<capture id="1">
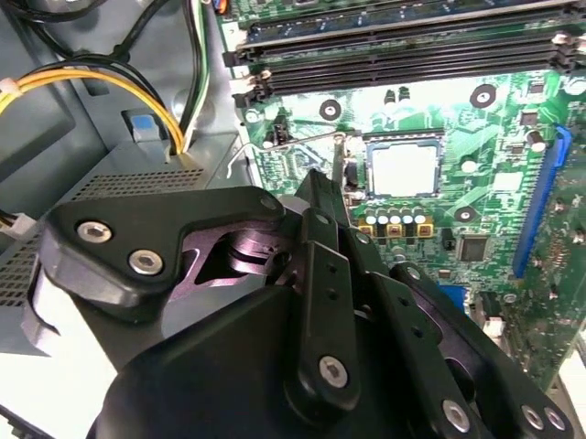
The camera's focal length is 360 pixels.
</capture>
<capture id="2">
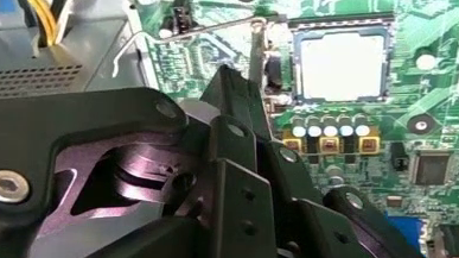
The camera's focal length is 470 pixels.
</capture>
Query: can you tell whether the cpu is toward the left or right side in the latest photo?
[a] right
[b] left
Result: [a] right
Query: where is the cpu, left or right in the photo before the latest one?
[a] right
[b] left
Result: [a] right
